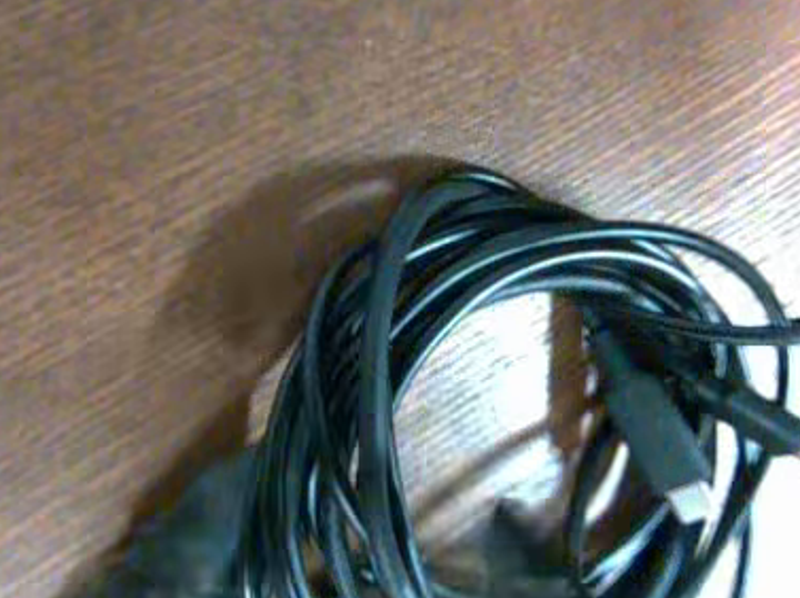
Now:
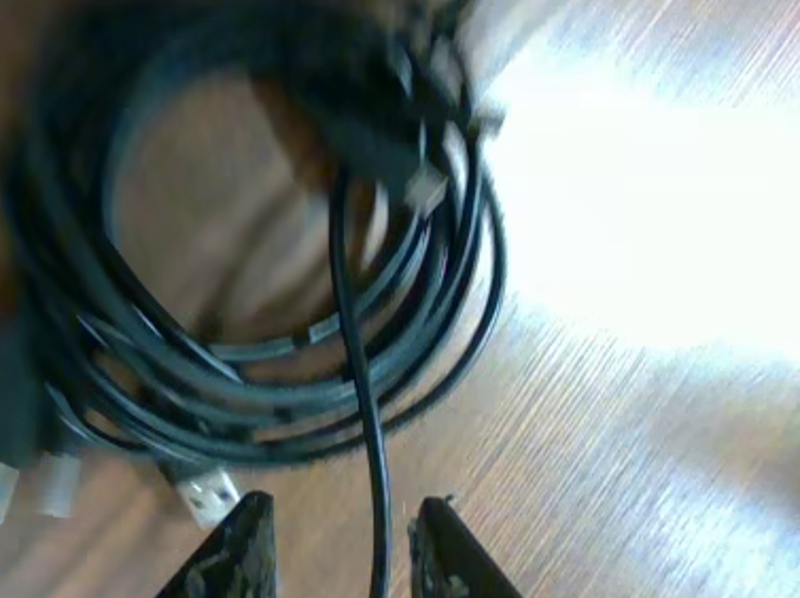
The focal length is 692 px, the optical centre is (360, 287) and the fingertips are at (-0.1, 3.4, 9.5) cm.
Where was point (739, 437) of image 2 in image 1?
out of view
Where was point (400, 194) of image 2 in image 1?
[667, 478]
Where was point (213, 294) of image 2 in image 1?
[419, 509]
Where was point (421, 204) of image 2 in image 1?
[679, 506]
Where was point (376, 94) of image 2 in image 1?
[676, 363]
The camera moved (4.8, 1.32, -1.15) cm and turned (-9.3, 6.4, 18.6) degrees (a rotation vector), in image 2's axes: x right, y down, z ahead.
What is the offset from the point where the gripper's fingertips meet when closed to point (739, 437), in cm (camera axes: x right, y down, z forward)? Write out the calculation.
Match in image 1: out of view, so can't triangulate
Depth by eye ≈ 24.9 cm
Right of the camera ≈ 13.8 cm
Down from the camera ≈ 5.5 cm
From the fingertips = (right, down, depth) − fingertips = (13.8, 5.5, 24.9) − (-0.1, 3.4, 9.5) = (13.9, 2.1, 15.4) cm
Would closing now pinch that exact spot? no
